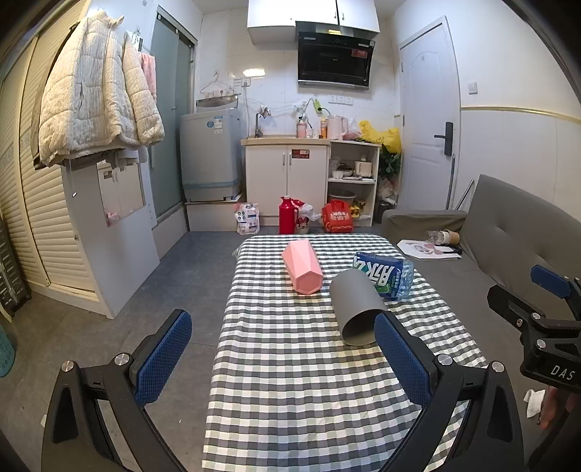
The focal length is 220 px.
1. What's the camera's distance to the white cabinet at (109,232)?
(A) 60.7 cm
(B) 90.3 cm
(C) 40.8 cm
B
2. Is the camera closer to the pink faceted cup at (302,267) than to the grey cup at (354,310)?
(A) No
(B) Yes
A
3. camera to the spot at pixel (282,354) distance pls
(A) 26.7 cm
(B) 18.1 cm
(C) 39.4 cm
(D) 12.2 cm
A
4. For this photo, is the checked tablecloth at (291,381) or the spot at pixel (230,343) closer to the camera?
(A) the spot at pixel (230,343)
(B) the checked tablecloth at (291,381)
B
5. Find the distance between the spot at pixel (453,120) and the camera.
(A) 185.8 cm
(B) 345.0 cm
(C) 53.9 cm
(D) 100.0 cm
D
